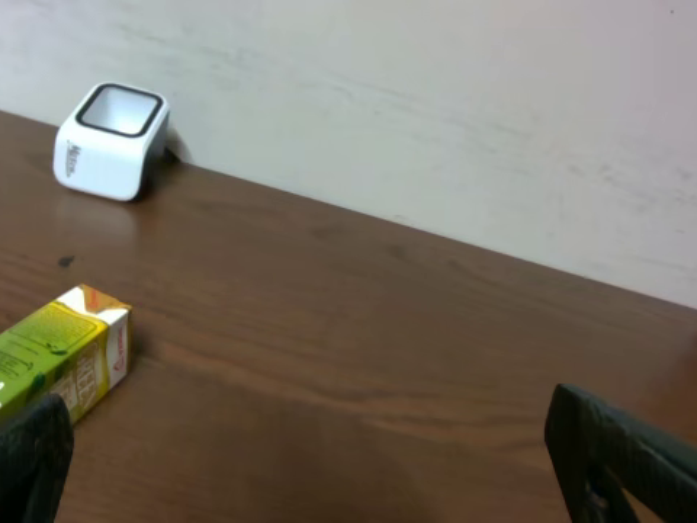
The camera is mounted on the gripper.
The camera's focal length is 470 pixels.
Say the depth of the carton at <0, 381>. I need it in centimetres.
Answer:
It's about 19.4 cm away.
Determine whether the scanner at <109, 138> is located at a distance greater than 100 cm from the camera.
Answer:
no
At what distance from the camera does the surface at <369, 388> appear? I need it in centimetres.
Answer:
Approximately 35.3 cm.
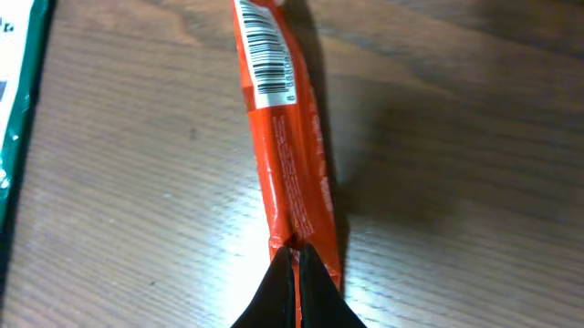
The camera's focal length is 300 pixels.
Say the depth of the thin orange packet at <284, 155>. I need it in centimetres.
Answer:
It's about 9.5 cm away.
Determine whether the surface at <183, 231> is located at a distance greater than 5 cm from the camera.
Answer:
yes
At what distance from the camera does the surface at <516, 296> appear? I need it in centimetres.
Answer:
Approximately 10.1 cm.
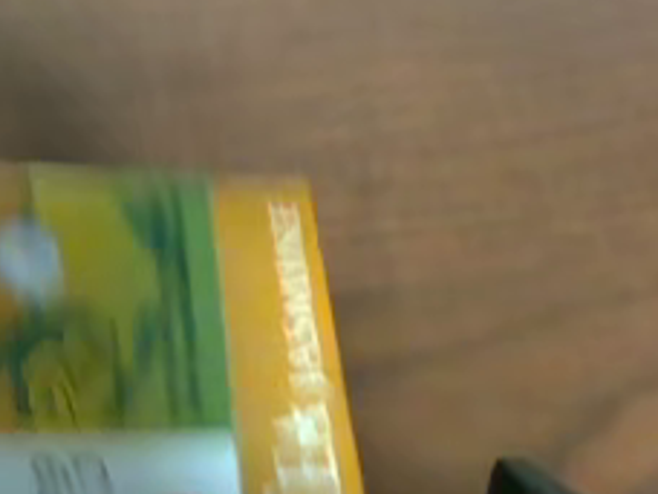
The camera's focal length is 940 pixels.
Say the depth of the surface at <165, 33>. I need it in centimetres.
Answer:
It's about 26.2 cm away.
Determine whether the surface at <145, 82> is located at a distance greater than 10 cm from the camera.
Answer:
yes
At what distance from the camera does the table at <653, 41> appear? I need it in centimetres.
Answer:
Approximately 34.6 cm.
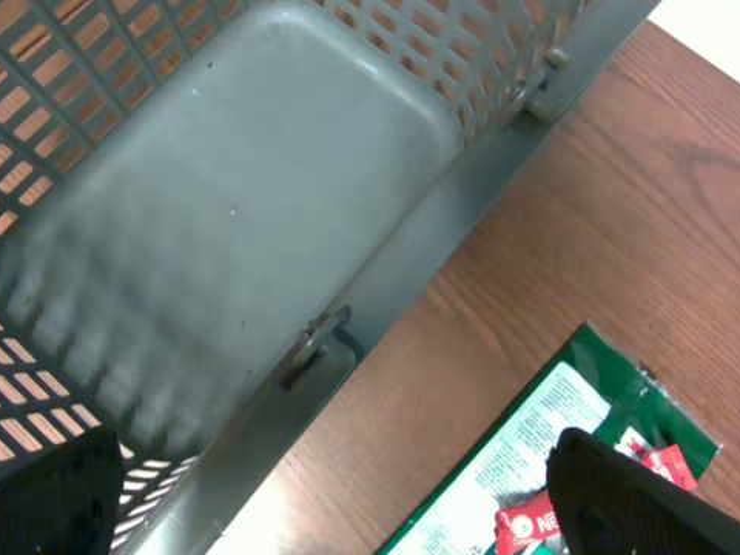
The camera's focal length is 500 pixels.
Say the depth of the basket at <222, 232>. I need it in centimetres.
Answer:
It's about 40.3 cm away.
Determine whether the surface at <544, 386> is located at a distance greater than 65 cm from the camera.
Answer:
no
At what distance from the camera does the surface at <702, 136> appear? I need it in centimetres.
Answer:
Approximately 47.8 cm.
